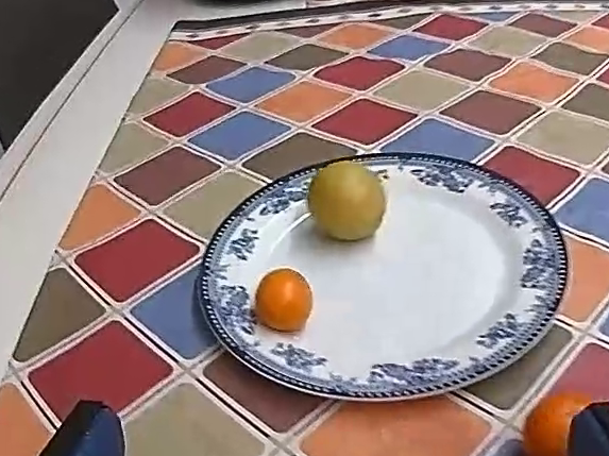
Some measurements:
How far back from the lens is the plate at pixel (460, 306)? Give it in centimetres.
about 35.8 centimetres

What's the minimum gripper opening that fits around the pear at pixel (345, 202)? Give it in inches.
about 1.9 inches

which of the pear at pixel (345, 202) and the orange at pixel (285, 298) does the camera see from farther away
the pear

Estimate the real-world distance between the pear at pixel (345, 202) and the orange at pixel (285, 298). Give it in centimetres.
about 8.0 centimetres

